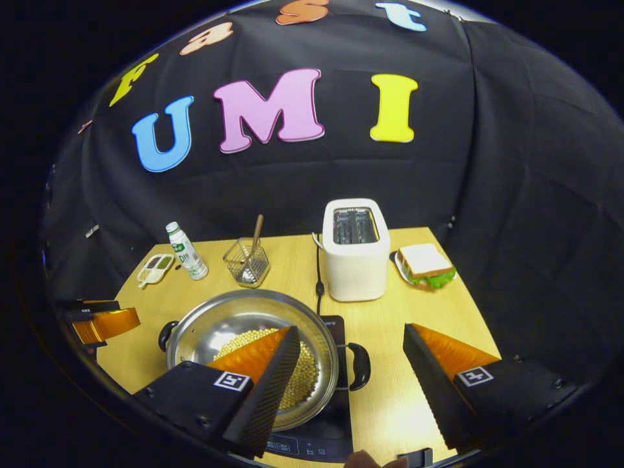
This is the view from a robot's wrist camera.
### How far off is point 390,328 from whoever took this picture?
35.1 cm

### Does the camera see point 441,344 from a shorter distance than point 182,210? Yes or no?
Yes

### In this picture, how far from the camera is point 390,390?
23.4 cm

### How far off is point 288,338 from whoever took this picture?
12.3 cm

